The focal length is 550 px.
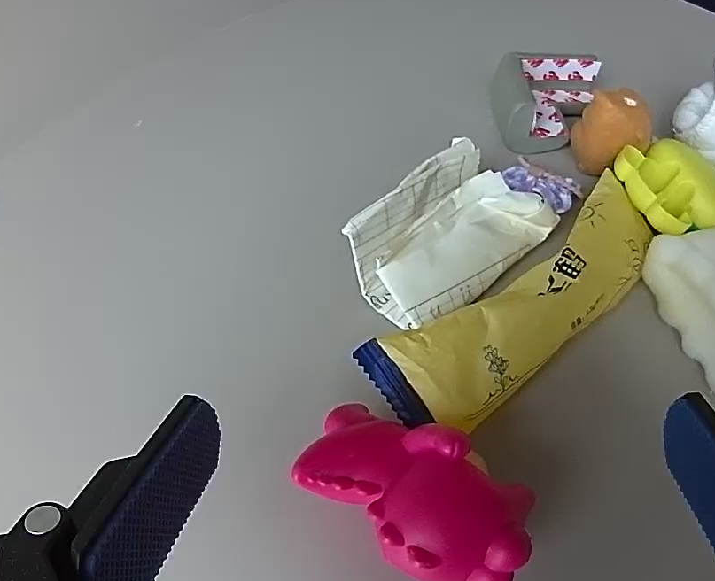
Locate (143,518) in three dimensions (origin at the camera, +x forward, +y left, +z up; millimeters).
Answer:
(82, 37, -38)

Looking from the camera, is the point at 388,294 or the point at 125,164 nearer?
the point at 388,294

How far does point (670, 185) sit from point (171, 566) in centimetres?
24.0

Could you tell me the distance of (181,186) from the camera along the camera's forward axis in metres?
0.264

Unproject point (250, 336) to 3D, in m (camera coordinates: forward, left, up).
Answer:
(0.205, 0.041, -0.017)

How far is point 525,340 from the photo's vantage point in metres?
0.167

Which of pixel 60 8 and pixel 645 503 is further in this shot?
pixel 60 8

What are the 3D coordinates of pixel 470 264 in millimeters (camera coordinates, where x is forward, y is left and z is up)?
(197, -41, 10)

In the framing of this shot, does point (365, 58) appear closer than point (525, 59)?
No

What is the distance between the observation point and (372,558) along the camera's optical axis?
0.150 metres

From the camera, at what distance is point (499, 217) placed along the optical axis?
0.206 m

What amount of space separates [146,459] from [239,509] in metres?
0.083

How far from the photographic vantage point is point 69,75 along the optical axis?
31.7cm

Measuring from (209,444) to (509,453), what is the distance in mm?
100

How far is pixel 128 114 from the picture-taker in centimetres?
31.6

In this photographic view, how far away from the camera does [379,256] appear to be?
0.191 metres

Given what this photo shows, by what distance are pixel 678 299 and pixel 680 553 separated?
0.093 m

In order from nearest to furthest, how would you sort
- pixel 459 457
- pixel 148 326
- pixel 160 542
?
pixel 160 542, pixel 459 457, pixel 148 326

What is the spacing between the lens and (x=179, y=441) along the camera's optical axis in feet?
0.320

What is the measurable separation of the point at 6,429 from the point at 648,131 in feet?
0.991

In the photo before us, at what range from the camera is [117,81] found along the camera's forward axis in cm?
34.7

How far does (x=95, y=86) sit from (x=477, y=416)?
336mm

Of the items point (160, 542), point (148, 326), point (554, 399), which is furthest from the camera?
point (148, 326)
